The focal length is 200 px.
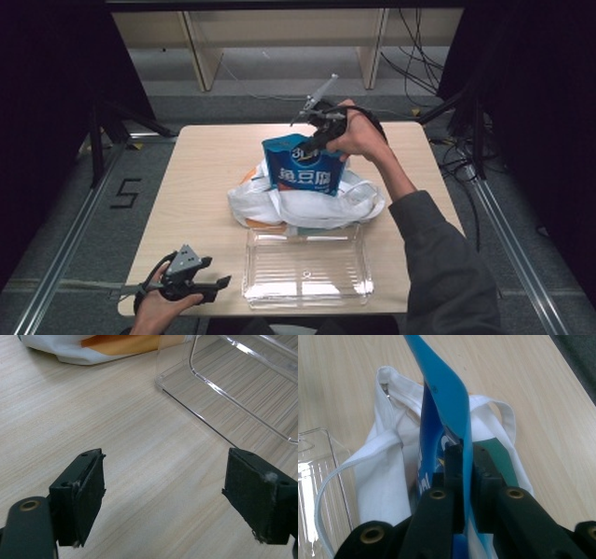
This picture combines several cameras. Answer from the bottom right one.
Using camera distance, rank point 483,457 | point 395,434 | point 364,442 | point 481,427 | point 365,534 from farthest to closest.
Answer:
point 364,442 > point 481,427 > point 395,434 > point 483,457 > point 365,534

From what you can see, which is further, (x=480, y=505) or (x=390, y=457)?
(x=390, y=457)

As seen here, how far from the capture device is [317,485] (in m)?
0.299

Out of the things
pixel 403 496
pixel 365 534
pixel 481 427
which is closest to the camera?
pixel 365 534

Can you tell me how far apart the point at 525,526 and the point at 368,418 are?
332mm

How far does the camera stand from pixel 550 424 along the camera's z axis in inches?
14.09

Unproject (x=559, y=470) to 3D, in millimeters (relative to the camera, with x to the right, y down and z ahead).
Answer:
(183, 39, 331)

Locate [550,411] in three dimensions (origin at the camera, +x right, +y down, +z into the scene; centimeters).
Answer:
(18.8, -6.3, 36.7)

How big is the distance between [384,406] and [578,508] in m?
0.323

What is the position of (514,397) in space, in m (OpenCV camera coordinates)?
(0.124, -0.090, 0.373)

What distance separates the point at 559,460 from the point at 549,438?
0.137 feet

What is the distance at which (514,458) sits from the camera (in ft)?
0.952

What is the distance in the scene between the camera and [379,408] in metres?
0.267

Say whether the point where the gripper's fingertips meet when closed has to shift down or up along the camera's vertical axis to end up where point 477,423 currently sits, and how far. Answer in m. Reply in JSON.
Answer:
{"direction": "up", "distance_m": 0.037}

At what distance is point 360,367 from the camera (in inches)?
14.69

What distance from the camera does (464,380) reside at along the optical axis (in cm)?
37.8

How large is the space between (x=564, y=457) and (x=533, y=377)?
0.162 meters

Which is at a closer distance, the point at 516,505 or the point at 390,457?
the point at 516,505

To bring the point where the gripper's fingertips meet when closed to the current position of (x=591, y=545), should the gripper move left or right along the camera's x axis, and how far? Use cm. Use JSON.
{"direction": "right", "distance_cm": 3.0}

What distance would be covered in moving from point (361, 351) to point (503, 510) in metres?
0.420

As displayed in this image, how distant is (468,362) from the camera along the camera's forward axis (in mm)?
393

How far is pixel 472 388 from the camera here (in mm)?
374

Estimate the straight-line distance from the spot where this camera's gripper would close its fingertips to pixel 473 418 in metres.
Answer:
0.161

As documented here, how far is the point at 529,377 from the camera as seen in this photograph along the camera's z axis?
39.0 centimetres

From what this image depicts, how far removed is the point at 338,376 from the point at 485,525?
1.279 ft

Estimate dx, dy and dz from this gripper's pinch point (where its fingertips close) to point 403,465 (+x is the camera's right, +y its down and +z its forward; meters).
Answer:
(-0.052, 0.012, 0.090)

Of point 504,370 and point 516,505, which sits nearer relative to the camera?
point 516,505
